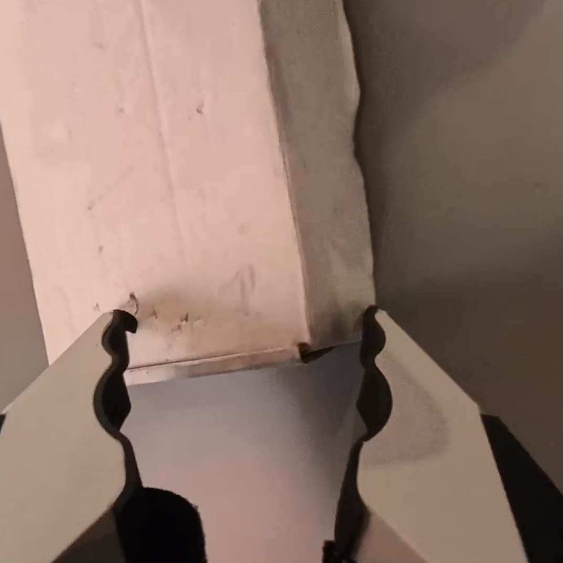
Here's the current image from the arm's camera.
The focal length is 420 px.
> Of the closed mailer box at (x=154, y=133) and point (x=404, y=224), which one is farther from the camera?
Point (x=404, y=224).
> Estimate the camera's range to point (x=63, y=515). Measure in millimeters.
Approximately 59 mm.
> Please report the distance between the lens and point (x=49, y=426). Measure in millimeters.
Approximately 77 mm.
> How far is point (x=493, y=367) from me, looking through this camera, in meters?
Approximately 0.152 m.
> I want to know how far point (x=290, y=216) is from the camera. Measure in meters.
Approximately 0.125 m.
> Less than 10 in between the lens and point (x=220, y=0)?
Yes.
